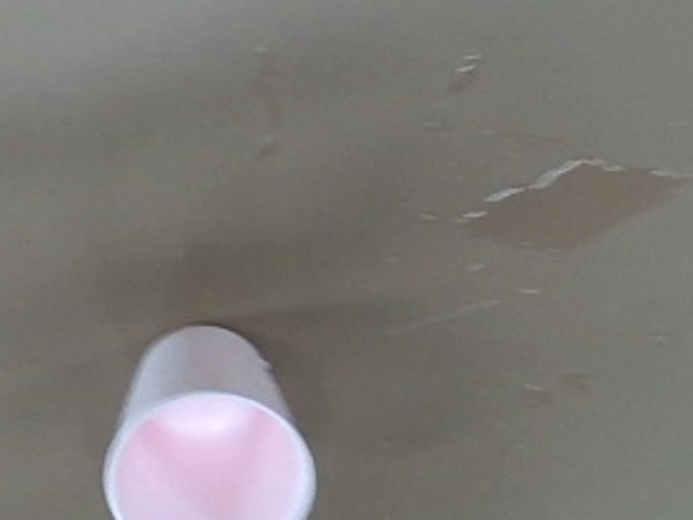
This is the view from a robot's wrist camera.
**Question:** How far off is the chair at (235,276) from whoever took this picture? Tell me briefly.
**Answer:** This image doesn't seem to have a chair in it.

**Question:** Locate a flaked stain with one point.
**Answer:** (579,202)

